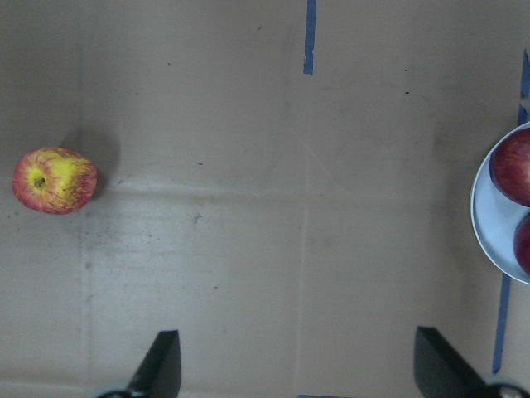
how far left-right is the apple at <54, 180> relative to the hand
Left 216 millimeters.
would 140 millimeters of forward travel leave the gripper short of the apple at <54, 180>
Write 1 for yes and 0 for no.
1
From the camera's perspective on the wrist, up or down to point at the apple at <54, 180>?
Up.
